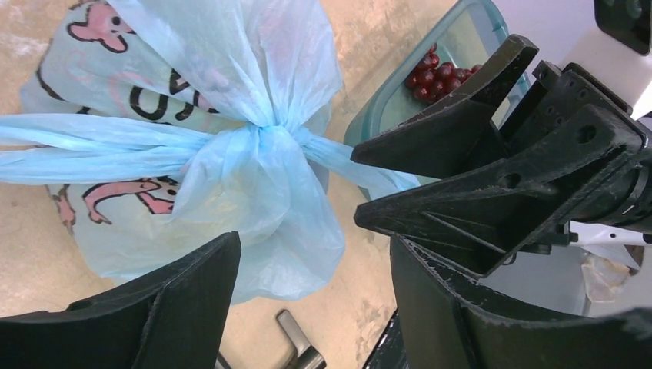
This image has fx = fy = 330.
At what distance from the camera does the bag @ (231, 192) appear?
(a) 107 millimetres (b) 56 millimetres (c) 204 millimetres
(c) 204 millimetres
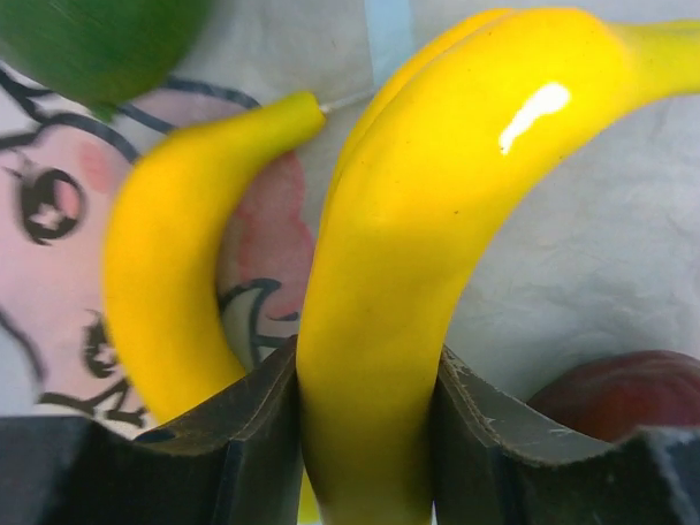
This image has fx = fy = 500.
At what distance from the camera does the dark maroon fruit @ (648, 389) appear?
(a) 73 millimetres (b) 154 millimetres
(b) 154 millimetres
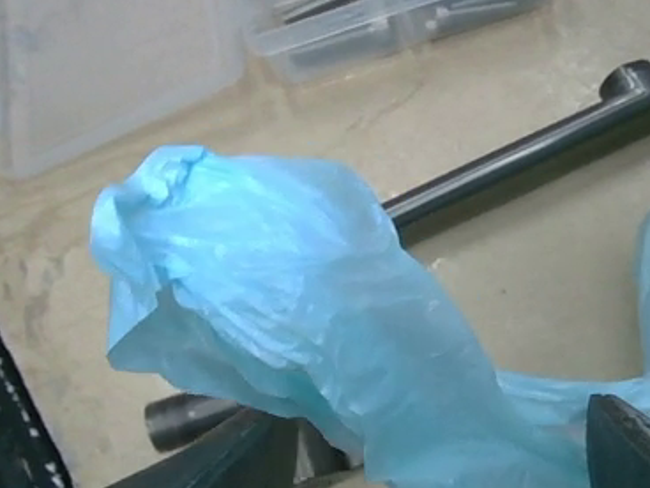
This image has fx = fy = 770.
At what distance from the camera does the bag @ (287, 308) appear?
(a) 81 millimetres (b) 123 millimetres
(b) 123 millimetres
